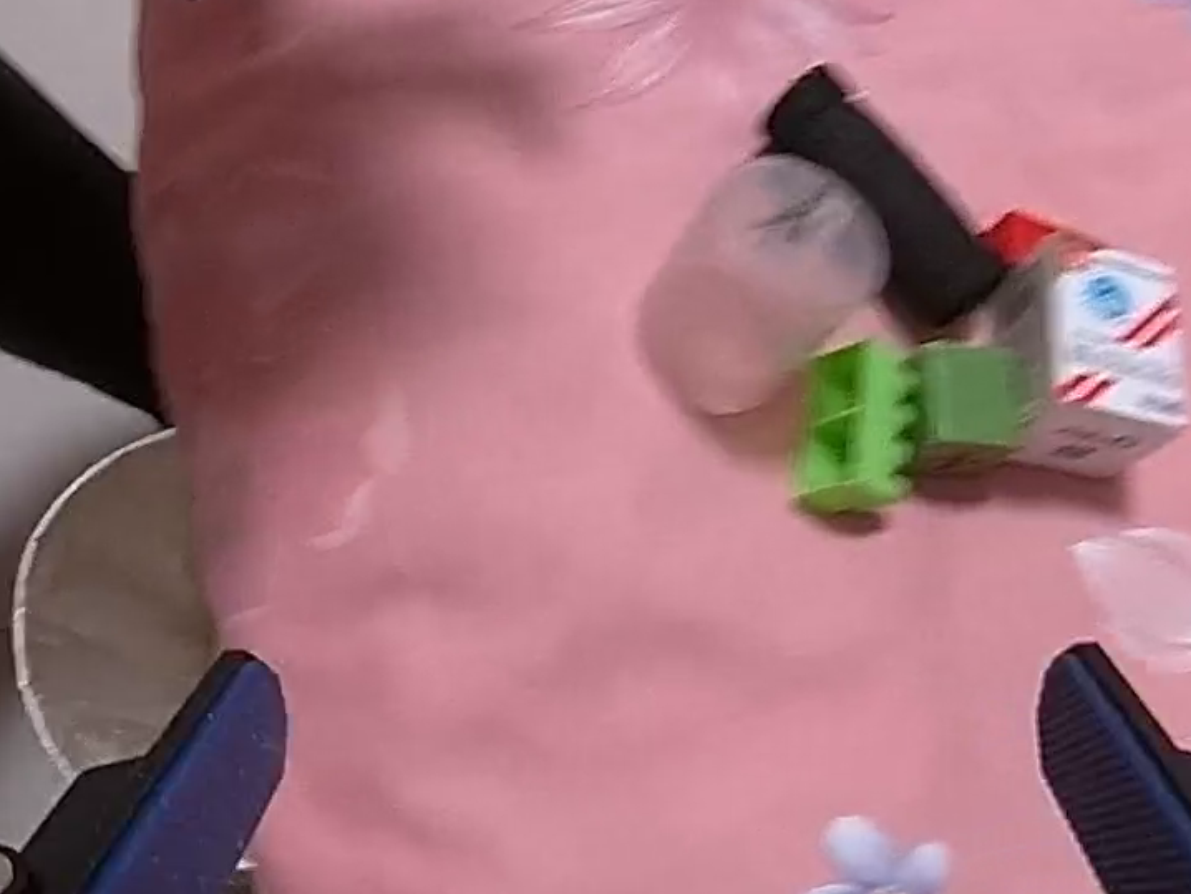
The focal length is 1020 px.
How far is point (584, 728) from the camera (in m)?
0.233
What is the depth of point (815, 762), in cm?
23.8
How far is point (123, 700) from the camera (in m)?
0.559
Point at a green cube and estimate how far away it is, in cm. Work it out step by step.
Location: (967, 388)
Edge pixels: (968, 345), (974, 471)
Size in pixels = √((974 - 968)² + (471 - 345)²) = 126 px
Real size ≈ 3.5 cm
Distance from the camera = focal length · real size / size in pixels = 1020 · 3.5 / 126 = 28.3 cm
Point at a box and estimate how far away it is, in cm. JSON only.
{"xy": [1087, 314], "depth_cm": 26.6}
